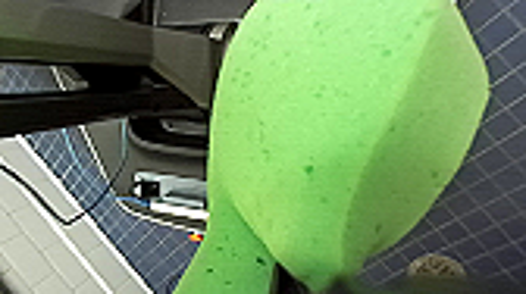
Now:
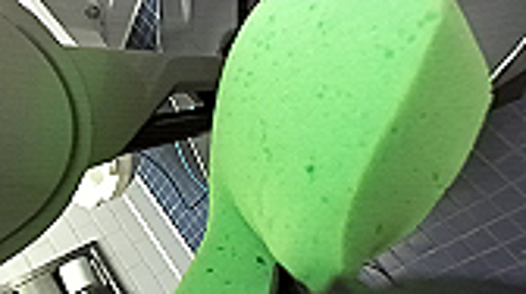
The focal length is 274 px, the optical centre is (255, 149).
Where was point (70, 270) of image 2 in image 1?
out of view
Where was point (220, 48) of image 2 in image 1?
[122, 17]
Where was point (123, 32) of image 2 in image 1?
out of view
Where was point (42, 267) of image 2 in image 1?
out of view
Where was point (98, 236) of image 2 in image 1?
out of view
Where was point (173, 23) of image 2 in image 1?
out of view
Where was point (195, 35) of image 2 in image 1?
out of view
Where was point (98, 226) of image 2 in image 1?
out of view
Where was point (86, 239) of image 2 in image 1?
out of view
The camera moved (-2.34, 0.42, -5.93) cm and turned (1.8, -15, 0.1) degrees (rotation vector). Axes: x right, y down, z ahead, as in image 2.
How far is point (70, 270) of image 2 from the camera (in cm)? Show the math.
Same point in image 1: out of view, so can't triangulate
Depth ~ 97.5 cm
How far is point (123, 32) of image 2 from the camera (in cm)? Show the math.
Same point in image 1: out of view, so can't triangulate
Depth ~ 116.4 cm
